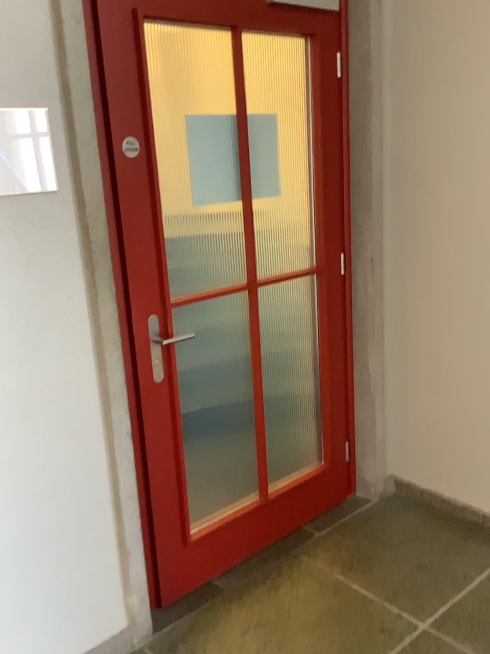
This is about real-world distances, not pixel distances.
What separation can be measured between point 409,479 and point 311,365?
760 millimetres

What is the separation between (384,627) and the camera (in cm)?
219

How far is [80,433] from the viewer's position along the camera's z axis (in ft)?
6.50

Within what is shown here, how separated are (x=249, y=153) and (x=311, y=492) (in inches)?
57.3

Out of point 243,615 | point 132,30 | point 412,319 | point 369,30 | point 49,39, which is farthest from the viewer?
point 412,319

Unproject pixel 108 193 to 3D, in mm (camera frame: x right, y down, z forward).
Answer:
(-413, -403, 1974)

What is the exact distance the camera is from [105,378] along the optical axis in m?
1.99

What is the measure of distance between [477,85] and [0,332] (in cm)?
184

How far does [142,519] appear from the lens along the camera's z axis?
213cm

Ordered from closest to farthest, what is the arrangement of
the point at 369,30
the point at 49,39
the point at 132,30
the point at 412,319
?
the point at 49,39 → the point at 132,30 → the point at 369,30 → the point at 412,319

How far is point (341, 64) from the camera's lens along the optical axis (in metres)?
2.50

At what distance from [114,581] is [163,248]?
3.60 ft

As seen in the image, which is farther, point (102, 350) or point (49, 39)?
point (102, 350)

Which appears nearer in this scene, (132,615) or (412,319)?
(132,615)

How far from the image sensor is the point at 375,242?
273 cm

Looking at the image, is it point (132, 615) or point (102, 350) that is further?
point (132, 615)

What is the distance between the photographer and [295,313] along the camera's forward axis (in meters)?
2.72

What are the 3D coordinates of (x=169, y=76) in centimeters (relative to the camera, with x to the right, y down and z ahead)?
(-24, -80, 208)

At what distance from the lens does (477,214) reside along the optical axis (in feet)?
8.08

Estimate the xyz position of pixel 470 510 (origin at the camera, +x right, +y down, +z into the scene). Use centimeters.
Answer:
(96, 78, 276)

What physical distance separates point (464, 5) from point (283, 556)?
86.6 inches

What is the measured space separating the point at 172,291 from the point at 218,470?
73 cm

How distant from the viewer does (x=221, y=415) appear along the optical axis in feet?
8.12
